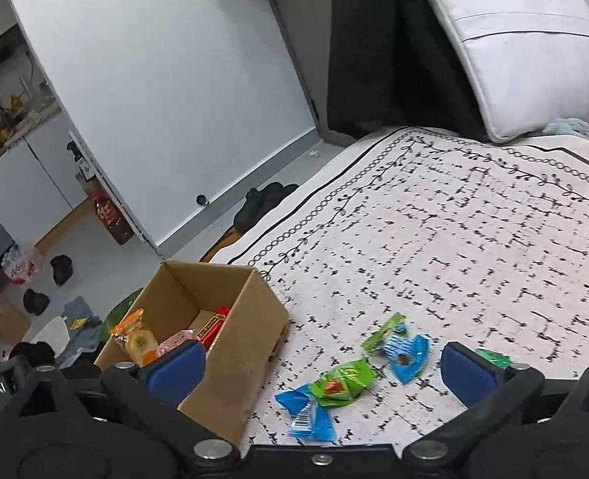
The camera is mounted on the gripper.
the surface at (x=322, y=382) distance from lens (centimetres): 32
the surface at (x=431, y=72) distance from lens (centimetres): 48
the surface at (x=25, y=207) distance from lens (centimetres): 194
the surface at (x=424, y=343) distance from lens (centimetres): 30
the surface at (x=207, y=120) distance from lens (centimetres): 135
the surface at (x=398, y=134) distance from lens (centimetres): 58
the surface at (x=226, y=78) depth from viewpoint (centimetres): 133
